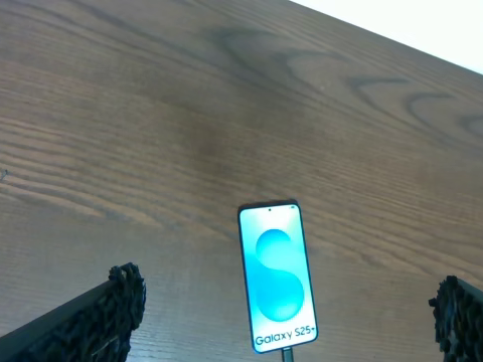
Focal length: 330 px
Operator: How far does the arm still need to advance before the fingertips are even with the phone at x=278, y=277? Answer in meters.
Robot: Around 0.212 m forward.
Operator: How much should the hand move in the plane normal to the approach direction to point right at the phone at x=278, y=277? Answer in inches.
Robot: To line the gripper up with the phone at x=278, y=277 in its own frame, it should move 0.5 in to the left and 7.3 in down.
